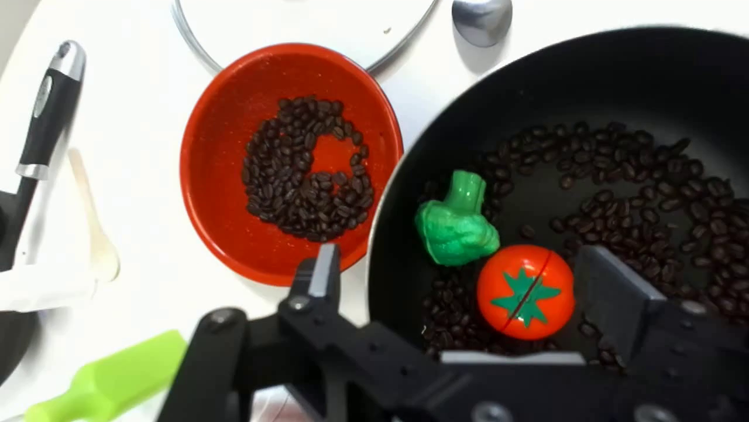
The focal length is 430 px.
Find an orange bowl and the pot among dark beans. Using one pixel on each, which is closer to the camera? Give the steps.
Orange bowl: at (211, 152), depth ~ 32.6 cm
Pot among dark beans: at (608, 220), depth ~ 29.1 cm
Comparison: 29.1 < 32.6
Closer to the camera: pot among dark beans
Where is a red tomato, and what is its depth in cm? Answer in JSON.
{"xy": [525, 293], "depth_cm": 24.9}
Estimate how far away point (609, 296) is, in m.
0.138
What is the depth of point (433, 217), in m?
0.254
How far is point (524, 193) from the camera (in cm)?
30.4
